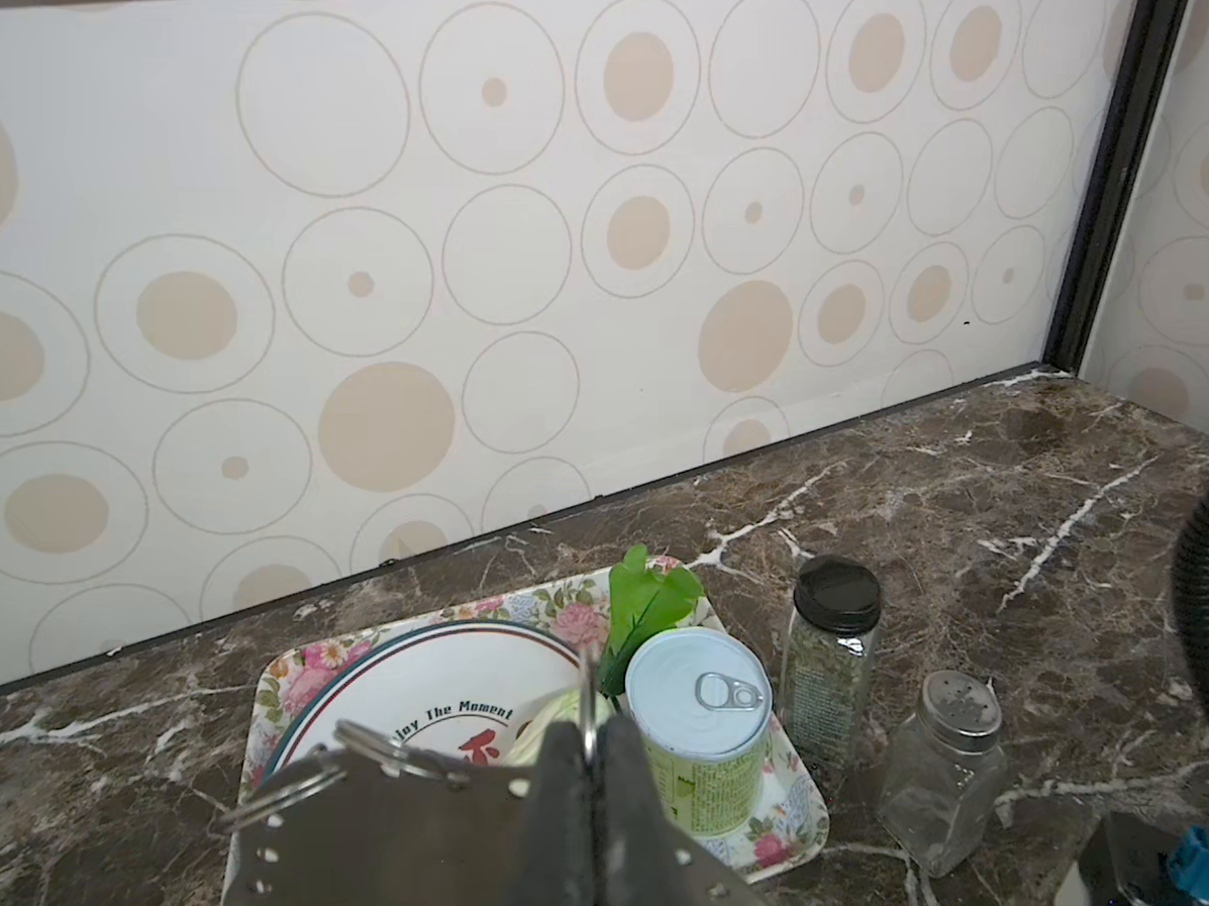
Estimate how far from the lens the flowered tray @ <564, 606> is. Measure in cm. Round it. 48 cm
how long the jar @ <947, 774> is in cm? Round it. 9 cm
